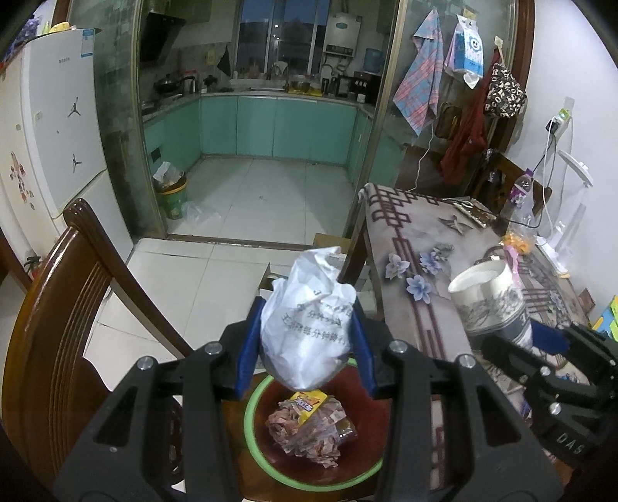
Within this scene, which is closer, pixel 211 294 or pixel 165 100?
pixel 211 294

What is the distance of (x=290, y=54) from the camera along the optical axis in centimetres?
216.4

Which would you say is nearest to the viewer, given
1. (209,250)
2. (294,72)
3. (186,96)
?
(209,250)

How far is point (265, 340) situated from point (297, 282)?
0.091 ft

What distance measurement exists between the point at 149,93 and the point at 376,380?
108.30 inches

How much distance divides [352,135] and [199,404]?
2616mm

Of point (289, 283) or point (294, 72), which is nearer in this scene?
point (289, 283)

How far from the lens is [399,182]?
125.7 cm

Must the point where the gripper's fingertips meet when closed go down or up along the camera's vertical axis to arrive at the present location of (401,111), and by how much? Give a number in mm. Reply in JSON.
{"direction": "up", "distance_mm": 608}

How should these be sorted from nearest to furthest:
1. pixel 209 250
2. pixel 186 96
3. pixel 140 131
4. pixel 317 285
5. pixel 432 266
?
pixel 317 285 < pixel 432 266 < pixel 140 131 < pixel 209 250 < pixel 186 96

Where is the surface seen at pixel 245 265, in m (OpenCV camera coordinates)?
(-0.367, 0.138, 1.355)

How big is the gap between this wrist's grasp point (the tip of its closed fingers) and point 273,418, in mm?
342

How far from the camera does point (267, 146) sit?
95.22 inches

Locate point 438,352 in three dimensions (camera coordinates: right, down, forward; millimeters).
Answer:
(209, 176, 308)

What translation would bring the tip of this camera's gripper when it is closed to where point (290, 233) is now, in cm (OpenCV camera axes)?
(-11.9, -9.3, 148.8)

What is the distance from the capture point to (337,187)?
2.20 meters

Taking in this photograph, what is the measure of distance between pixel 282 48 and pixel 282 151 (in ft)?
4.44

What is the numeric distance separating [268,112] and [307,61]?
2.988 ft

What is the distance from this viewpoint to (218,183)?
6.643 feet

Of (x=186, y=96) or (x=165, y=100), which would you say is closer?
(x=165, y=100)

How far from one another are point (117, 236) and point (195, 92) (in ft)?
6.08

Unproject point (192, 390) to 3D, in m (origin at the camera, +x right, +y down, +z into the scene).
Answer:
(-0.034, 0.044, 0.054)

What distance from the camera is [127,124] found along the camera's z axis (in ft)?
2.97

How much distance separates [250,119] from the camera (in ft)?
7.21

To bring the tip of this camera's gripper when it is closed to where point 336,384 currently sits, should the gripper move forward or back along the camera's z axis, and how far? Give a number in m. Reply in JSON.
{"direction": "forward", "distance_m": 0.290}

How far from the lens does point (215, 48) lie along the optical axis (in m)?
1.97

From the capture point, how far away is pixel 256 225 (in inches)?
64.77
